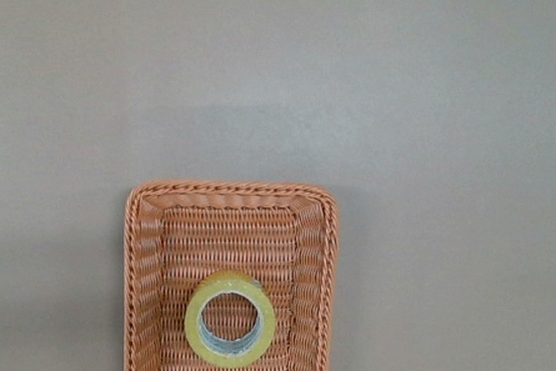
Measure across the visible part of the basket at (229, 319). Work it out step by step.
Real size ≈ 24.4 cm
Edges: (125, 319), (330, 319)
Size in the image = 330 - 125 = 205 px
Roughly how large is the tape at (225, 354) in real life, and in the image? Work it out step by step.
Real size ≈ 11.7 cm
Edges: (216, 363), (246, 273)
Size in the image = sqrt((246 - 216)^2 + (363 - 273)^2) = 95 px
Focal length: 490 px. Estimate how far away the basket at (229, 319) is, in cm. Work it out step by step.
Distance from the camera = focal length * real size / size in the image = 490 * 24.4 / 205 = 58.3 cm
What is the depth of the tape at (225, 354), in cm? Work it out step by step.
Distance from the camera = focal length * real size / size in the image = 490 * 11.7 / 95 = 60.3 cm
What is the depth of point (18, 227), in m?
0.611
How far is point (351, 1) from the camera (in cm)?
57.3
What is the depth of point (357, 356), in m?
0.639
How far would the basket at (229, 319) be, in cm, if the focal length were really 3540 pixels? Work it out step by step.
Distance from the camera = focal length * real size / size in the image = 3540 * 24.4 / 205 = 421.3 cm
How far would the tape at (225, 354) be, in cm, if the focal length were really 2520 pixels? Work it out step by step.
Distance from the camera = focal length * real size / size in the image = 2520 * 11.7 / 95 = 310.4 cm
